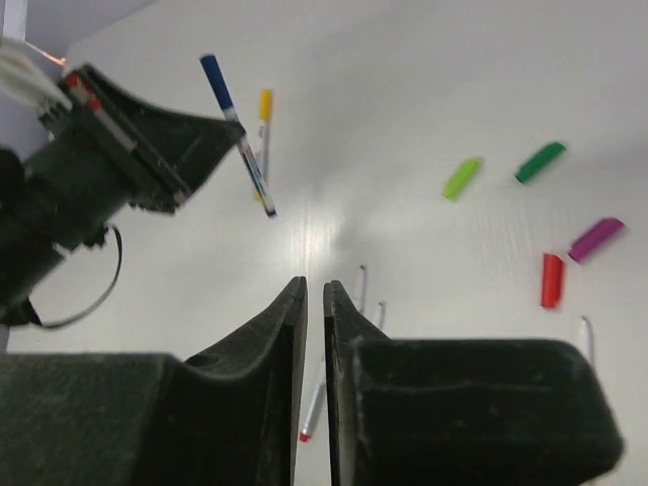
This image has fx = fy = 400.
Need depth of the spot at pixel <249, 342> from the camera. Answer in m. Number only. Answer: 0.089
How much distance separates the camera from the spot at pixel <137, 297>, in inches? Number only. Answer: 20.0
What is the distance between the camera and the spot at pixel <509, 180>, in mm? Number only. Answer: 341
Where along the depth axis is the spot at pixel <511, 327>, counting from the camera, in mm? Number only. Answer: 314
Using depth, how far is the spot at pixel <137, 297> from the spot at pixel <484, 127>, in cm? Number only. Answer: 45.2
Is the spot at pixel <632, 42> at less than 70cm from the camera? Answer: yes
